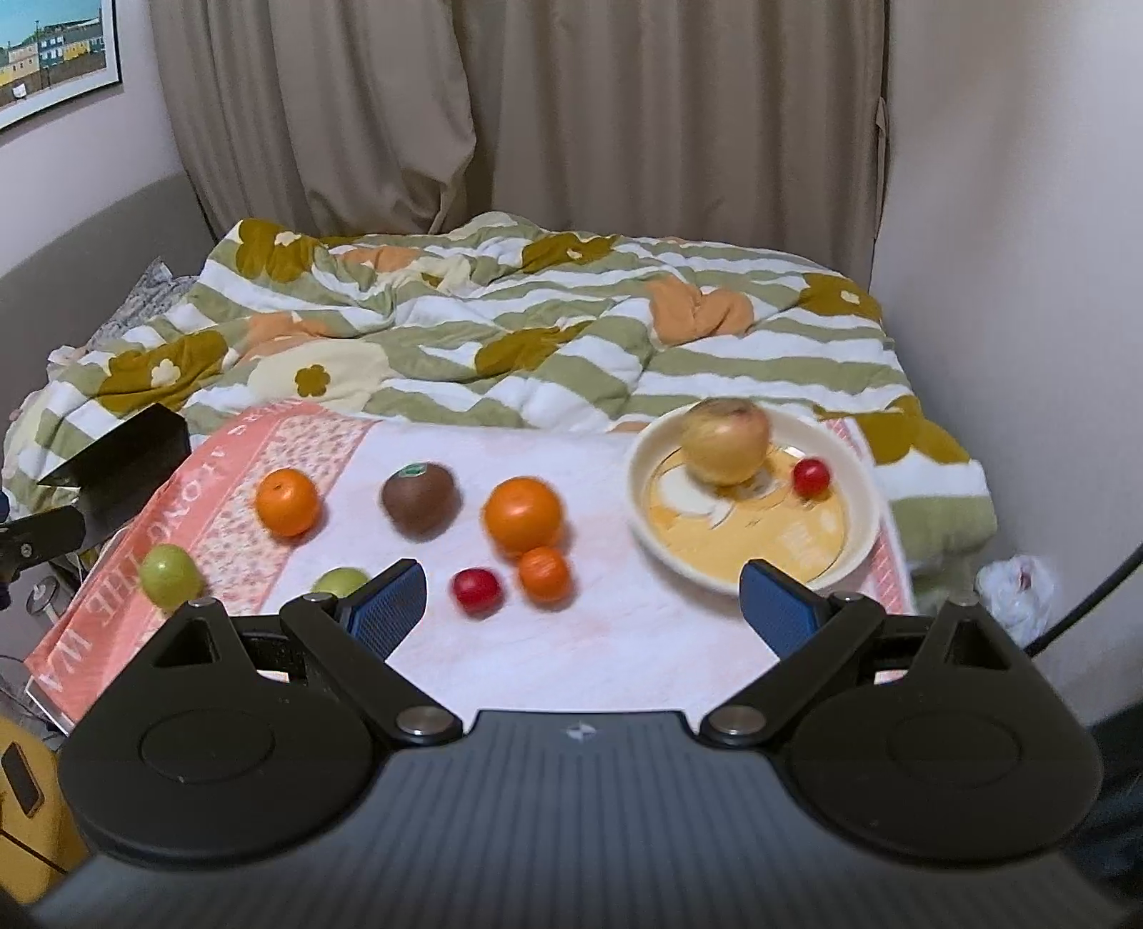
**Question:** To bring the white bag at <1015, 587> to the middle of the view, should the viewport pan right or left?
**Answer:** right

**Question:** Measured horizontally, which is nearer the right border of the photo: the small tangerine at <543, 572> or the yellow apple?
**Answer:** the yellow apple

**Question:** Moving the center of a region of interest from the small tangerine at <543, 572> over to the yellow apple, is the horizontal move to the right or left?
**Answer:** right

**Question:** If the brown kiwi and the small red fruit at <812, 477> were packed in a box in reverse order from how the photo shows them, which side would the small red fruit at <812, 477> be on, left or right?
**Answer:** left

